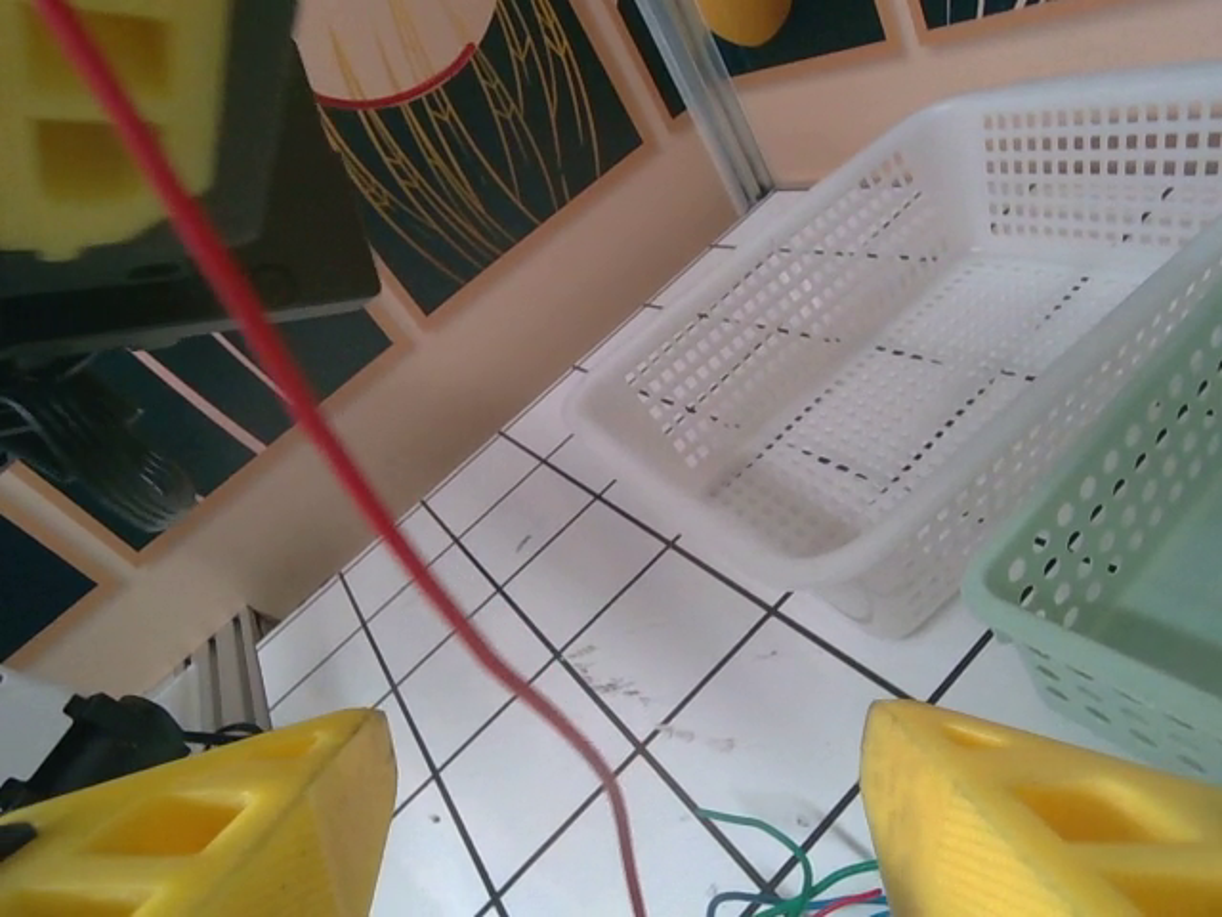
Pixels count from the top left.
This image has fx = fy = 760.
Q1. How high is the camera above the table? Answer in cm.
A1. 30.8 cm.

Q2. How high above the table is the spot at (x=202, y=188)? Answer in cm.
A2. 30.9 cm.

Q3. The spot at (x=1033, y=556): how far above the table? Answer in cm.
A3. 6.7 cm.

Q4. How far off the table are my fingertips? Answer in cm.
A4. 23.5 cm.

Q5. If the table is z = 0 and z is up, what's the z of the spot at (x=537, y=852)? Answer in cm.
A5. 0.0 cm.

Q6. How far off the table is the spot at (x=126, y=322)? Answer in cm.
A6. 30.2 cm.

